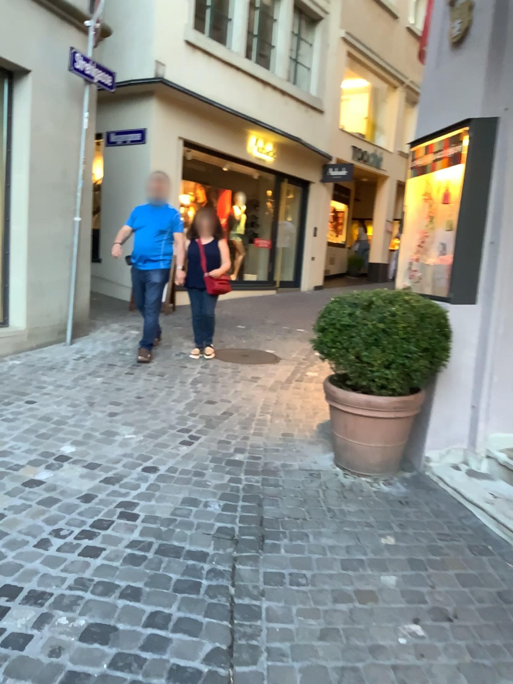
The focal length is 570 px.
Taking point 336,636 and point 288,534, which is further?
point 288,534

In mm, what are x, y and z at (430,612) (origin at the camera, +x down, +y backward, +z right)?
(975, -2014, 614)

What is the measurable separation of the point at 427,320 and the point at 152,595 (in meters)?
1.85

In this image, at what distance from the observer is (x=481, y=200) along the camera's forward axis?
304cm

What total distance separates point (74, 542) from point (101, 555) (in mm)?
149

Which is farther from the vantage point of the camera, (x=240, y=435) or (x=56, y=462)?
(x=240, y=435)

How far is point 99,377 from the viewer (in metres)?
4.74

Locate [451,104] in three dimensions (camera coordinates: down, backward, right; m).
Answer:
(-1.28, -3.17, 1.09)

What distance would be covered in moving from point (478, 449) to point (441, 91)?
6.65 feet

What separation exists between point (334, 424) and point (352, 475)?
0.32 meters

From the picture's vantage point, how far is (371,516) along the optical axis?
2691 mm

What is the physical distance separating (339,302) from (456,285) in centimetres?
67

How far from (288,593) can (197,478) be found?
3.32 feet

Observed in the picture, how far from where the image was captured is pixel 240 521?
2.56m

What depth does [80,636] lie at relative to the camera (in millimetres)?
1765

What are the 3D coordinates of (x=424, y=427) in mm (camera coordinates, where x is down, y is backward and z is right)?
(523, -3223, 952)

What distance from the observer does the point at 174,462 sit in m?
3.15

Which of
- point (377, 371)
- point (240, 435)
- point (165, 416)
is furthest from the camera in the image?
point (165, 416)

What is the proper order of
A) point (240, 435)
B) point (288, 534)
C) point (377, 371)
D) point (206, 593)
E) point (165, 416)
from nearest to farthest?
point (206, 593) < point (288, 534) < point (377, 371) < point (240, 435) < point (165, 416)

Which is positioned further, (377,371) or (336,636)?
(377,371)

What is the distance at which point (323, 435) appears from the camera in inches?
147

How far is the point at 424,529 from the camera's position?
2596mm

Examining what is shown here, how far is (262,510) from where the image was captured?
2.67m
